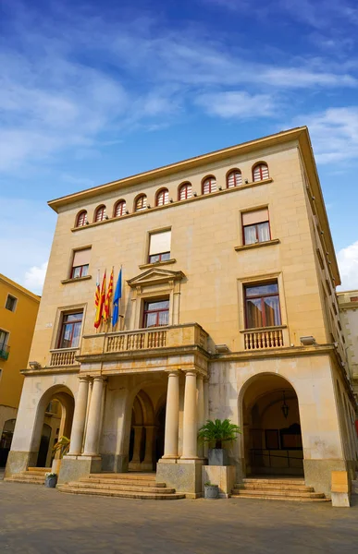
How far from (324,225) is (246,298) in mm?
12357

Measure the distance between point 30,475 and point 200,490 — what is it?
873 cm

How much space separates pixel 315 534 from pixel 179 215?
644 inches

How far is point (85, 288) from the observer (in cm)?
2161

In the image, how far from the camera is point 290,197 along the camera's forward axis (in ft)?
61.3

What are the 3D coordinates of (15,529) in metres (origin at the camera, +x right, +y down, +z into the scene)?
(-3.05, 4.71, 7.14)

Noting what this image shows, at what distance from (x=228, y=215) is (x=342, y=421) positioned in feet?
35.6

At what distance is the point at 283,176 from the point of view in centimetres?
1939

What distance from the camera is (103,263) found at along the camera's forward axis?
22.0 meters

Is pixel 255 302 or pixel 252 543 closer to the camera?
pixel 252 543

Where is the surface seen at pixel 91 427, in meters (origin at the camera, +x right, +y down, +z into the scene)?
(-3.60, 6.16, 15.72)

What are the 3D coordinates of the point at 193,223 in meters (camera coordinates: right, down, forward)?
(0.79, -2.85, 20.55)

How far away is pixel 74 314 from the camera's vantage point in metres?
21.6

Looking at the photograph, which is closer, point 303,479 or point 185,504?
point 185,504

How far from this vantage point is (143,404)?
2106 cm

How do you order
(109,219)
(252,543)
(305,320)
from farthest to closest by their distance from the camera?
(109,219) → (305,320) → (252,543)

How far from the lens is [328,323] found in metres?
17.5

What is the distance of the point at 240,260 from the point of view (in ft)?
60.0

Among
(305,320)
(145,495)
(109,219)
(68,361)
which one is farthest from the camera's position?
(109,219)

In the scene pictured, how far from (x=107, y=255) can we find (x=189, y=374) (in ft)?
32.5

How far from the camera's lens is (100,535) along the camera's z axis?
22.7 ft

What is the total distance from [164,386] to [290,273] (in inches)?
351

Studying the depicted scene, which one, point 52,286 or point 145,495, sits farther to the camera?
point 52,286
